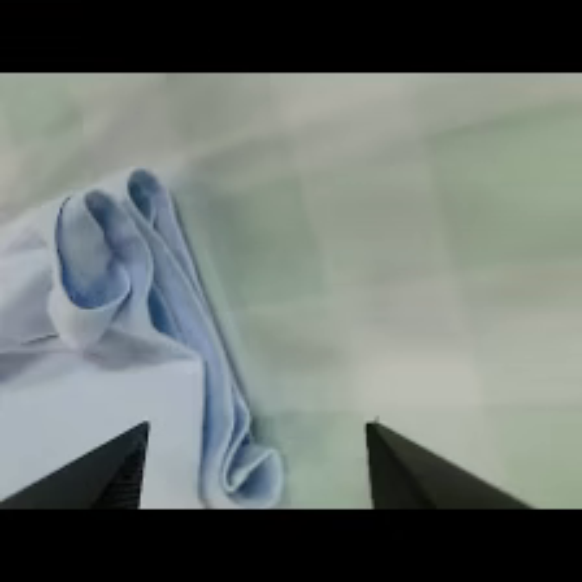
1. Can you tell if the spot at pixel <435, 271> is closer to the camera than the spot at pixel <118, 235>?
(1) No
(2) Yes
(2)
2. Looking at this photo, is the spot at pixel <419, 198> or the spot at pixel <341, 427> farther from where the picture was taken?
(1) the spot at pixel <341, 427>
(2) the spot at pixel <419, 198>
(1)
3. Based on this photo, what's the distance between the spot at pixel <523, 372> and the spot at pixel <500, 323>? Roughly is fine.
16 mm
